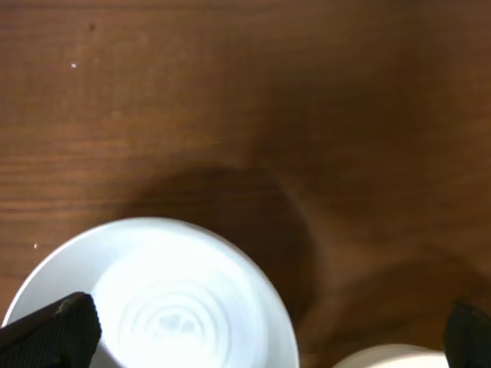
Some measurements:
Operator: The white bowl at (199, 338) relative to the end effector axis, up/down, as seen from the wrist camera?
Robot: Down: 73 millimeters.
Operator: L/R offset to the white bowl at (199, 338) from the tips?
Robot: Left: 34 millimeters.
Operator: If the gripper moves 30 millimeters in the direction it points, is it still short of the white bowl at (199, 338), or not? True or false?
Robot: True.
